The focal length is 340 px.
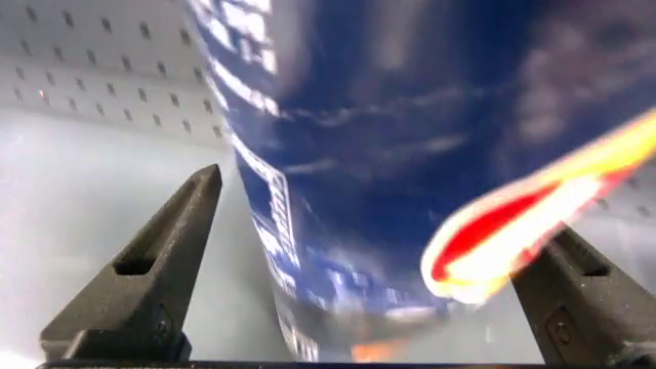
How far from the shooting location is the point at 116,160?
280mm

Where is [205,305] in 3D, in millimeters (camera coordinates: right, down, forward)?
(-77, 77, 210)

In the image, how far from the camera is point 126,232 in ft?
0.798

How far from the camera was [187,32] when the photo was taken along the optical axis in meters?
0.188

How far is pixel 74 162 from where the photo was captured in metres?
0.280

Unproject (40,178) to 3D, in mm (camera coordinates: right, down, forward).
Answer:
(-235, -4, 272)

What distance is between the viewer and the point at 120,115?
0.861 ft

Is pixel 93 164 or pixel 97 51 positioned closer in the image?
pixel 97 51

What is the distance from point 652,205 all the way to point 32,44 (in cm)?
41.1

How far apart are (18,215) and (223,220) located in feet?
0.531

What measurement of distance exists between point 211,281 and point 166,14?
0.531 ft

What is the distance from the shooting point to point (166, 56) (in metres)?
0.206

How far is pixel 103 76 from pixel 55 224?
11.8 cm

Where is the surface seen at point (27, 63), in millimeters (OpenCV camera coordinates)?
(-215, -87, 237)

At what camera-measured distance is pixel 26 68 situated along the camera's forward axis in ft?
0.792

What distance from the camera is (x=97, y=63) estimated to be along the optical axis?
22.3cm

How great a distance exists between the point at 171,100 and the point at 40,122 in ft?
0.476

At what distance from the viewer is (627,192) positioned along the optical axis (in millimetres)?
199

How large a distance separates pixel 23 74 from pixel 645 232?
0.445 meters

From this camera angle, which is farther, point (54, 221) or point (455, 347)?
point (54, 221)

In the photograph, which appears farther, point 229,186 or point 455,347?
point 229,186
